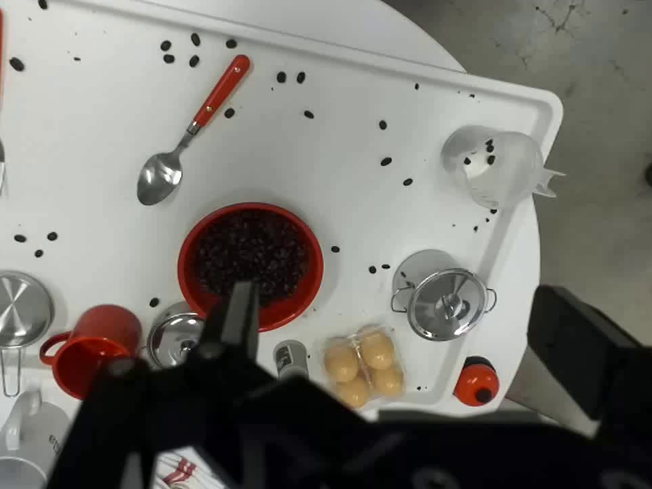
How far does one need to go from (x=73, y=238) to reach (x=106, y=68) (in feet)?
0.65

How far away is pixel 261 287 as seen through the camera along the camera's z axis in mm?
595

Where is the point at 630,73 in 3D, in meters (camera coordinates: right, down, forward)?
(0.809, -0.456, 1.379)

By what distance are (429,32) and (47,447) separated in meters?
1.18

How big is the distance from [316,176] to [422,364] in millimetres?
323

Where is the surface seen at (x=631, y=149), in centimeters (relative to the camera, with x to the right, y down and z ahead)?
(87.0, -27.1, 147.7)

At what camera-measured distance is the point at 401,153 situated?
1.922ft

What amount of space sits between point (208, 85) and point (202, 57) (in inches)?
1.14

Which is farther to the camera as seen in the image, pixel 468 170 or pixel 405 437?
pixel 468 170

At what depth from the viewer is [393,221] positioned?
61.9 centimetres

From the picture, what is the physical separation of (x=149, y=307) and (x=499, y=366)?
0.51 meters

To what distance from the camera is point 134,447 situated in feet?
0.28

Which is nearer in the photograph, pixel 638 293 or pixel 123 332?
pixel 123 332

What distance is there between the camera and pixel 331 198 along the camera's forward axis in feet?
1.95

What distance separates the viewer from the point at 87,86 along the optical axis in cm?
50.4

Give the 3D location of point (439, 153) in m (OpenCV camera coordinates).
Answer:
(0.132, -0.107, 0.595)

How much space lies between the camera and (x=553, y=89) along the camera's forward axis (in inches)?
53.63

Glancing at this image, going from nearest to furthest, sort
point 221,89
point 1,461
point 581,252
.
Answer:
point 221,89 → point 1,461 → point 581,252

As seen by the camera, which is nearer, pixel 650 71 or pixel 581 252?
pixel 650 71

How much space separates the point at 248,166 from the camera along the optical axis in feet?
1.85

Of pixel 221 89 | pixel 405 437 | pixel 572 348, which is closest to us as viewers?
pixel 405 437

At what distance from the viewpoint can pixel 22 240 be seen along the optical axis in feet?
1.82

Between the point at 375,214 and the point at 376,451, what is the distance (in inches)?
21.18
